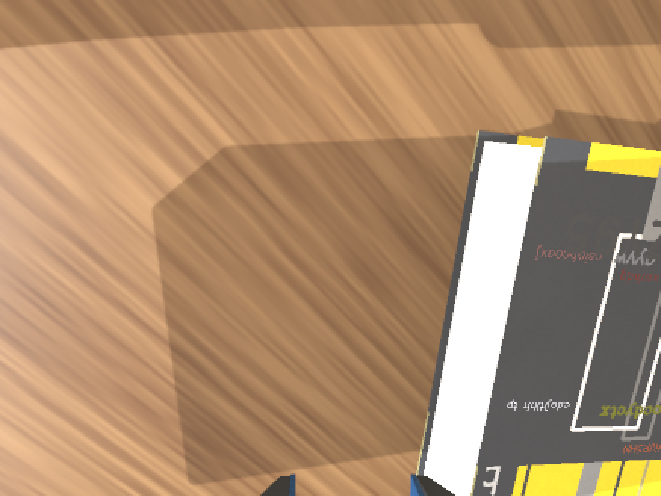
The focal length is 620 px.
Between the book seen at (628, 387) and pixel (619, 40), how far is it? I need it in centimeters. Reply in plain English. I'd say 7.5 cm.
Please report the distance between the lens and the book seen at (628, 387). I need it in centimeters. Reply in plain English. Estimated at 13.1 cm.
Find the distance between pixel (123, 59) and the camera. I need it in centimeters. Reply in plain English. Its depth is about 11.4 cm.
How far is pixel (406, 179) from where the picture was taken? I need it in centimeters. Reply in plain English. Its depth is about 13.4 cm.
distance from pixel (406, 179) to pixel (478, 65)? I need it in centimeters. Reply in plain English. Approximately 2.7 cm.
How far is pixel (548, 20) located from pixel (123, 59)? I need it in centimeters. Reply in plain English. Close to 8.6 cm.
